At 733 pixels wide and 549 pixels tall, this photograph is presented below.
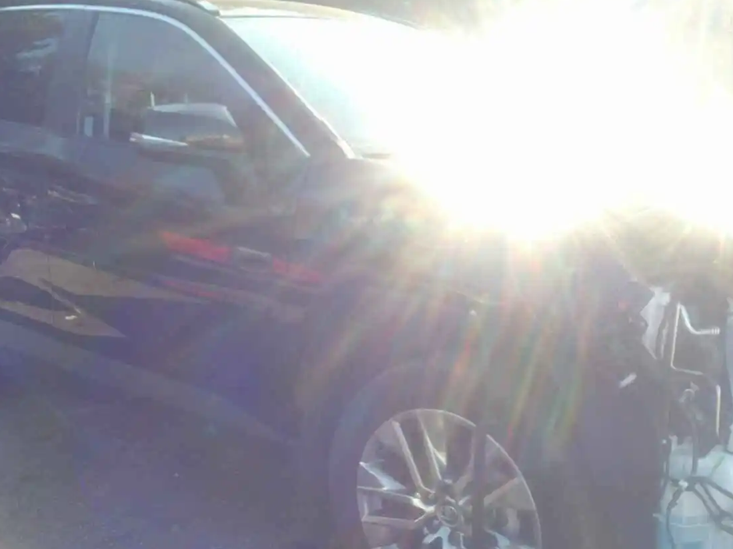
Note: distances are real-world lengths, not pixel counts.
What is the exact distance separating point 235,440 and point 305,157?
107cm

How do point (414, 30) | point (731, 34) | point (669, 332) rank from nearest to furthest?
point (669, 332)
point (414, 30)
point (731, 34)

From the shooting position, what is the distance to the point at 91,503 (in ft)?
14.6

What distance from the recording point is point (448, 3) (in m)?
29.0

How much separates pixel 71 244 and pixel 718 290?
2427mm

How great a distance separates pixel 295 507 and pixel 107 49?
6.30 ft

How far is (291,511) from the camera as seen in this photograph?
437cm

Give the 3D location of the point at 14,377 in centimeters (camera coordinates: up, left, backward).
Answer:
(-45, 155, -497)

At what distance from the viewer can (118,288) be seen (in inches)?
164

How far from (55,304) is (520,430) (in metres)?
2.21

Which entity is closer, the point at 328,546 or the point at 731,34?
the point at 328,546

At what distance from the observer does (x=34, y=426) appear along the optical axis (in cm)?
528

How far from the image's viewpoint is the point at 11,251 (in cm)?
465

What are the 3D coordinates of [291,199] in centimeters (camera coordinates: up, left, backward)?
(24, 24, -361)

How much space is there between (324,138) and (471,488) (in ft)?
3.94

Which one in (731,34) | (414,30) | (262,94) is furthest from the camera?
(731,34)

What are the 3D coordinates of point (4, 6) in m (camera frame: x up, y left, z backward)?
(1.20, 1.62, -5.05)

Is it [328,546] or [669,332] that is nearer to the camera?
[669,332]

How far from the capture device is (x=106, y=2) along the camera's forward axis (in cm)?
447

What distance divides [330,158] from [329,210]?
181 millimetres

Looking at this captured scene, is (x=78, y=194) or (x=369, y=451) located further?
(x=78, y=194)

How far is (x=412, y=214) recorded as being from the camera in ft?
11.1

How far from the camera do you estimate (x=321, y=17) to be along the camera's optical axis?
4644 mm
